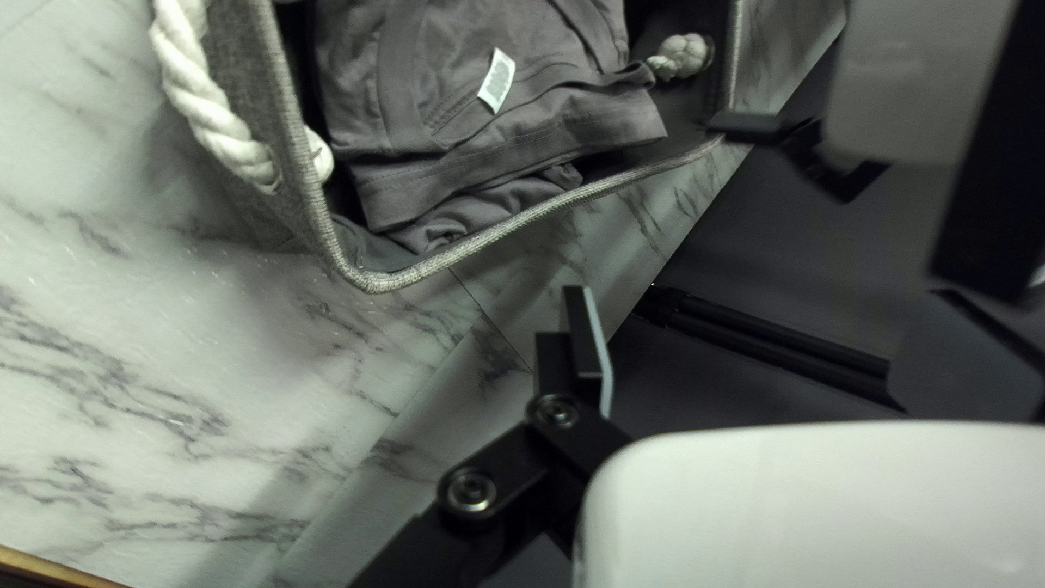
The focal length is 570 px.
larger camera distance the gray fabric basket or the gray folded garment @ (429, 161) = gray folded garment
